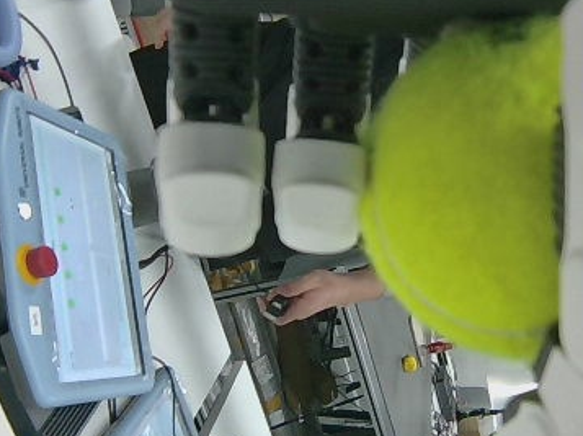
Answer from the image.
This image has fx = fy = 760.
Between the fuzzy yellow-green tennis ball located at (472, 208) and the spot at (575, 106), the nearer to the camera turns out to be the spot at (575, 106).
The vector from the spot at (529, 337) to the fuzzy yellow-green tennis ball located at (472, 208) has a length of 3.1 cm.
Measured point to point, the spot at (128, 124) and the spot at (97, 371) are 56.6 cm apart.
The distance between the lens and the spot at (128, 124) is 123.8 cm.
